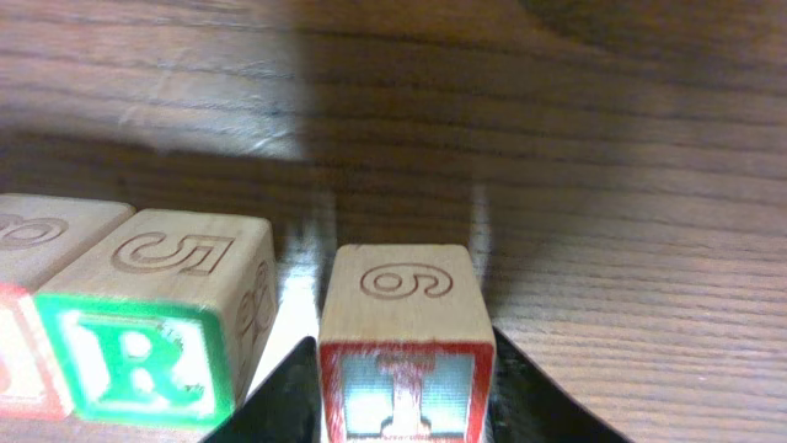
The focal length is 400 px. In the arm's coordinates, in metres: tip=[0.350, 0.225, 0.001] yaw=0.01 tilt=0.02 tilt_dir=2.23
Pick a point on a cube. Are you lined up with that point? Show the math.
Cube: at (406, 327)
Going straight down, the gripper lands at: (388, 366)
Gap right in the image ≈ 0.003 m
Gap up in the image ≈ 0.024 m
Image right, in the arm's axes = (cos(yaw), sin(yaw)) = (cos(0.01), sin(0.01)) = (1.000, 0.010)
Image up, in the arm's axes = (-sin(yaw), cos(yaw)) = (-0.010, 1.000)
Move = gap right * image right + gap up * image up = 0.003 * (1.000, 0.010) + 0.024 * (-0.010, 1.000) = (0.003, 0.024) m
Goal = tip + move = (0.350, 0.225) + (0.003, 0.024) = (0.353, 0.249) m
Length of the move = sqrt(0.003^2 + 0.024^2) = 0.024 m
Lined up (within 0.02 m)? 0.024 >= 0.02, so no
